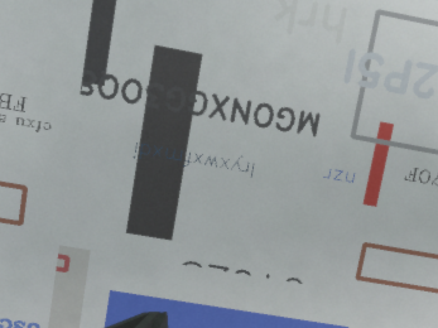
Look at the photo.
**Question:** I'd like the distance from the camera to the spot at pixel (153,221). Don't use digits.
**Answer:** sixteen centimetres

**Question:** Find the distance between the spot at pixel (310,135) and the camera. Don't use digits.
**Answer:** fifteen centimetres

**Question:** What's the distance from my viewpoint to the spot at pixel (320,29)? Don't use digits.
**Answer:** fourteen centimetres

